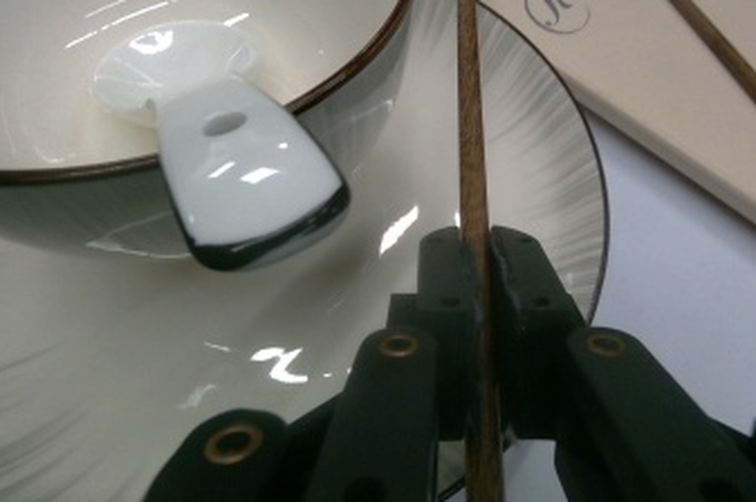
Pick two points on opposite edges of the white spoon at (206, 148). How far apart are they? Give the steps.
Real span: about 1.6 cm
Opposite edges: (165, 175), (277, 105)
Span in pixels = sqrt((277 - 165)^2 + (175 - 105)^2) = 132 px
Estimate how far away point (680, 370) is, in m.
0.142
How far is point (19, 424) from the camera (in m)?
0.109
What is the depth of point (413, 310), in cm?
8.0
